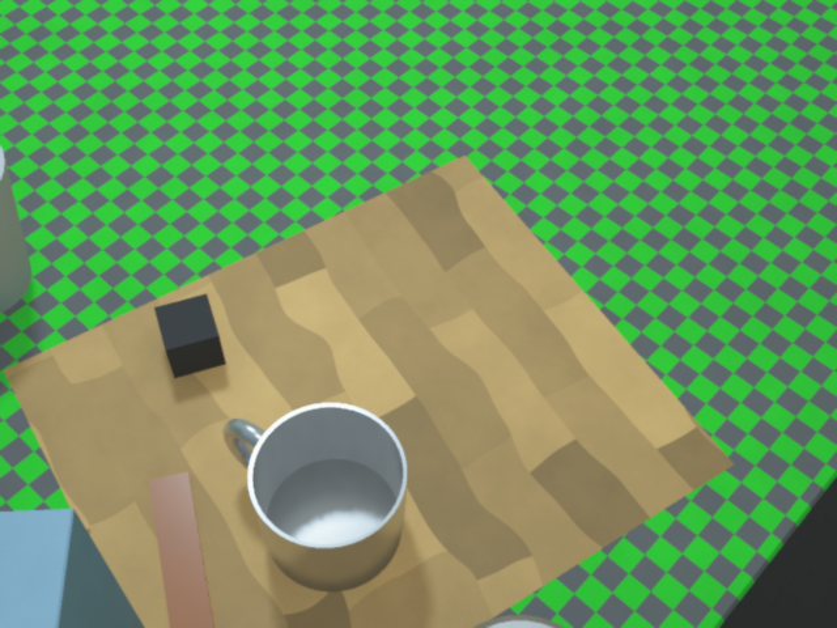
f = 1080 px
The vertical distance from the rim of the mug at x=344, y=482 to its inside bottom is 5.4 cm.
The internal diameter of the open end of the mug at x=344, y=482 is 7.1 cm.
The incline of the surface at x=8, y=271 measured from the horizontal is 83 deg.
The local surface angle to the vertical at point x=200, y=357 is 0 deg.
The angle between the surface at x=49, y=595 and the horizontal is 0 deg.
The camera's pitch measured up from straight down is 34 deg.
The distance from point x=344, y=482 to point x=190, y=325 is 12.2 cm.
